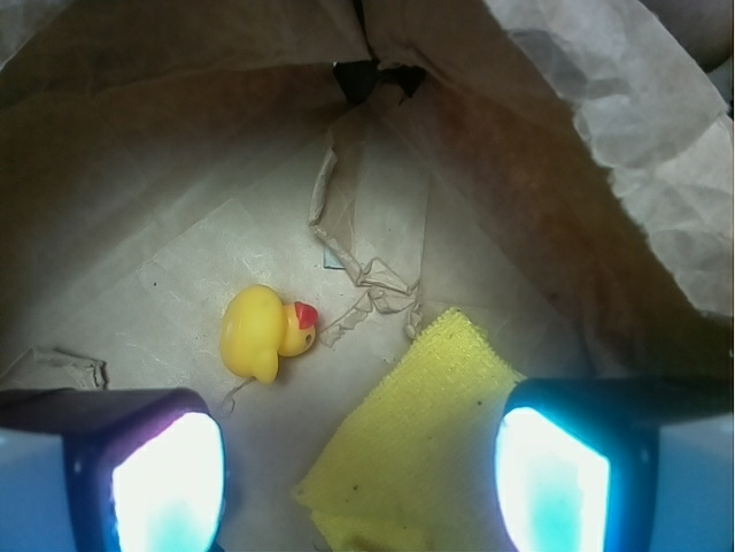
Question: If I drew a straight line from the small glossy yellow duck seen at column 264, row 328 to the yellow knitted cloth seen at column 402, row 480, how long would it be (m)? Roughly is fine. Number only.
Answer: 0.06

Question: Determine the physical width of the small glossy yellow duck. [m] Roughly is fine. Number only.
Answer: 0.03

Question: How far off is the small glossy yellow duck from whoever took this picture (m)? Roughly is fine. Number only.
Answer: 0.12

